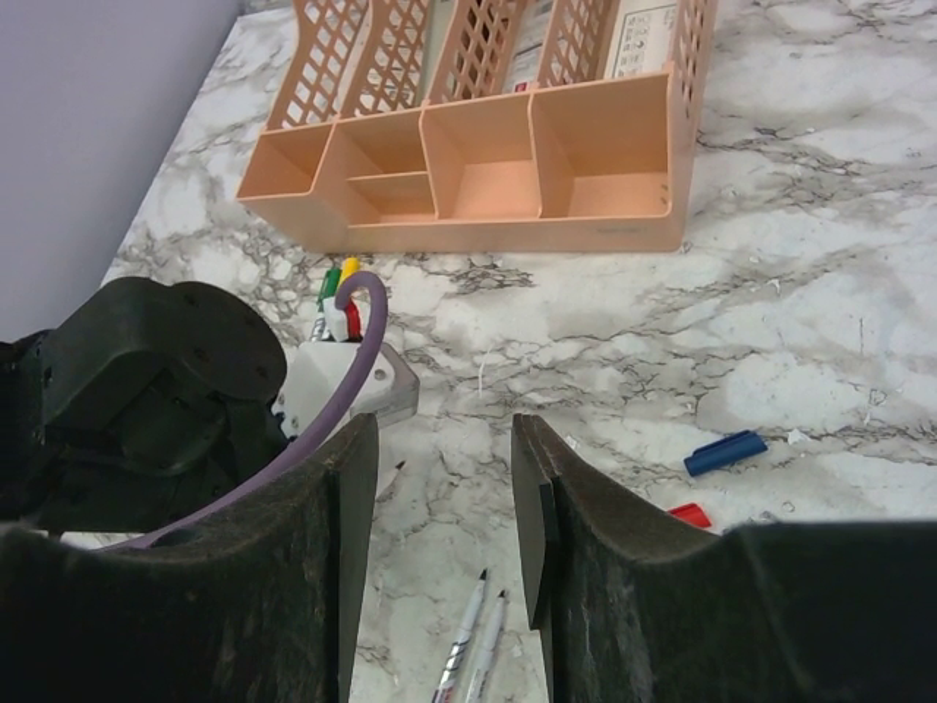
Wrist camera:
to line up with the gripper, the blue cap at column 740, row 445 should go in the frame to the left.
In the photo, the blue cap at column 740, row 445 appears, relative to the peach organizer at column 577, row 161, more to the right.
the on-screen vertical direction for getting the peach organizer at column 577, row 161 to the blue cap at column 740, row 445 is down
